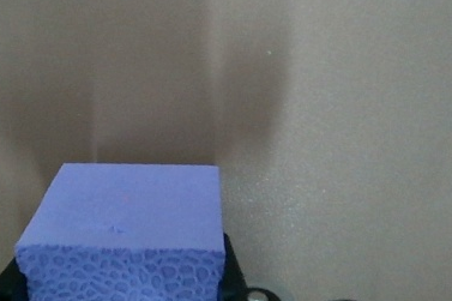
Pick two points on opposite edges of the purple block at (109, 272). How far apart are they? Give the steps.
True size ~ 5.3 cm
Edges: (24, 272), (222, 272)
Size in the image = 222 - 24 = 198 px
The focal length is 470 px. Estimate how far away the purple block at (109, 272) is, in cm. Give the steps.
Distance = focal length * true size / size in the image = 470 * 5.3 / 198 = 12.6 cm
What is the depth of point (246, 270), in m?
0.193
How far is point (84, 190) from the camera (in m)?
0.153
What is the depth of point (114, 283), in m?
0.123
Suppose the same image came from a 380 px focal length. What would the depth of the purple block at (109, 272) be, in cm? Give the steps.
Distance = focal length * true size / size in the image = 380 * 5.3 / 198 = 10.2 cm
